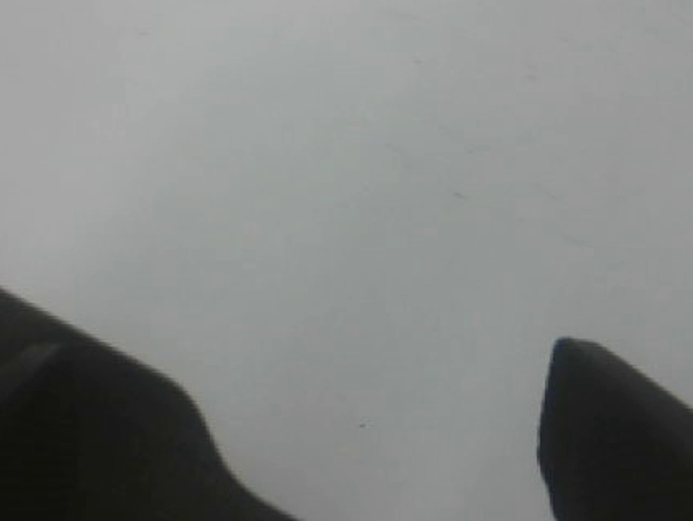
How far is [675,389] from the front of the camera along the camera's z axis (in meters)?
0.359

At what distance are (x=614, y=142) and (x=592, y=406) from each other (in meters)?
0.324

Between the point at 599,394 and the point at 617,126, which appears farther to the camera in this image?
the point at 617,126

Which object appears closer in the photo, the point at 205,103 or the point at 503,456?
the point at 503,456

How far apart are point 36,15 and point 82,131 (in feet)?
0.286

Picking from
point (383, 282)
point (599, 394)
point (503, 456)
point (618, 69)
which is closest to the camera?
point (599, 394)

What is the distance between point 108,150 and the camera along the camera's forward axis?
0.413 meters

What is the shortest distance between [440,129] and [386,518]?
18.7cm

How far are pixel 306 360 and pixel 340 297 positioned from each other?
0.110 ft

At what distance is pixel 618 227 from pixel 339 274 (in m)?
0.133

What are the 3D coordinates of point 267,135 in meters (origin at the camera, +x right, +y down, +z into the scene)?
(-0.041, -0.064, 0.413)

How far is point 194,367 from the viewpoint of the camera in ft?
1.210

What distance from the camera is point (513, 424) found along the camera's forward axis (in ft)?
1.167

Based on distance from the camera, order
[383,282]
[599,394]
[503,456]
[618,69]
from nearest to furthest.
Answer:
[599,394] → [503,456] → [383,282] → [618,69]

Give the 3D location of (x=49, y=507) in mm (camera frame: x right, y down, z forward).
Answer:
(-40, 33, 110)

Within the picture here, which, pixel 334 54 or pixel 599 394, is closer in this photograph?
pixel 599 394

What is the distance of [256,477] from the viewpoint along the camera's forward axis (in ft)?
1.149

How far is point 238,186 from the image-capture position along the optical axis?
403 millimetres

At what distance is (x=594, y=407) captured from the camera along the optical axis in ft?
0.348

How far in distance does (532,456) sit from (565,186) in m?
0.129

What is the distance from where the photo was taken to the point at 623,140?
406 mm

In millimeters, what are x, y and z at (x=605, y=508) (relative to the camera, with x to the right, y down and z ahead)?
(32, 30, 105)

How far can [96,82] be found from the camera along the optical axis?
0.430 meters
